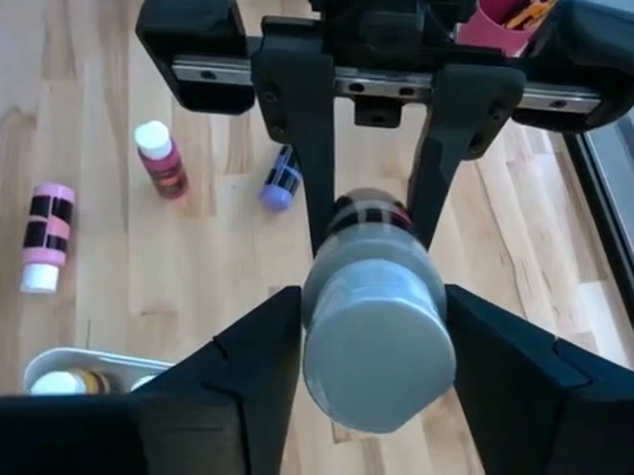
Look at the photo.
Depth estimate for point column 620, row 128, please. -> It's roughly 168.6 centimetres from the lens.
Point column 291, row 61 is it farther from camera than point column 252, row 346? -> Yes.
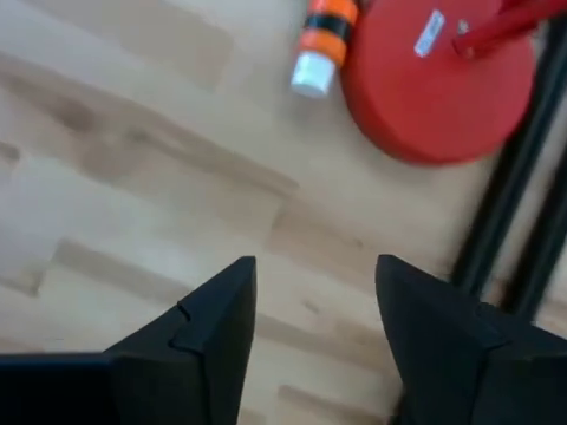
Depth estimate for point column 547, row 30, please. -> It's roughly 30.6 centimetres from the lens.
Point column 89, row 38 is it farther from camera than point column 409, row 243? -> No.
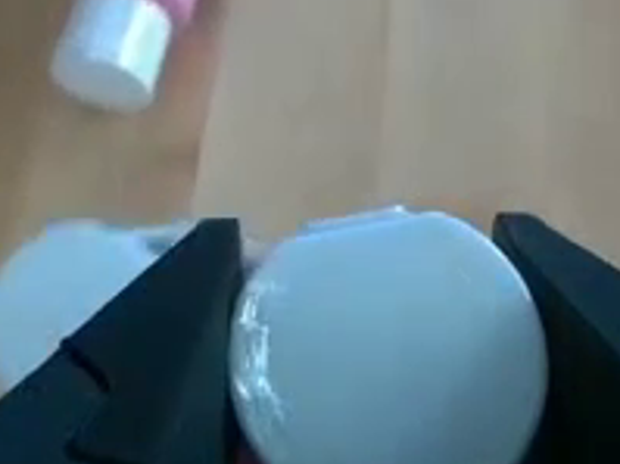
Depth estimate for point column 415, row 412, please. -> It's roughly 8.5 centimetres from the lens.
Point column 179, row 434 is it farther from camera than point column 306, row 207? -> No.
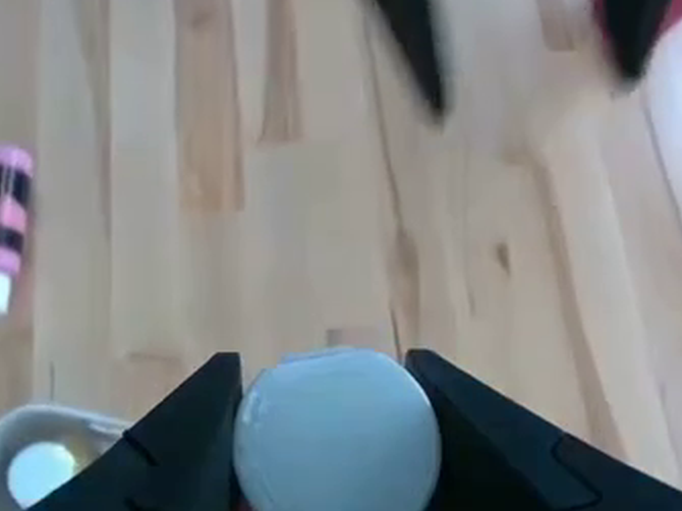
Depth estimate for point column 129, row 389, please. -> It's roughly 37.8 centimetres from the lens.
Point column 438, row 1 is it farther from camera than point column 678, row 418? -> Yes.
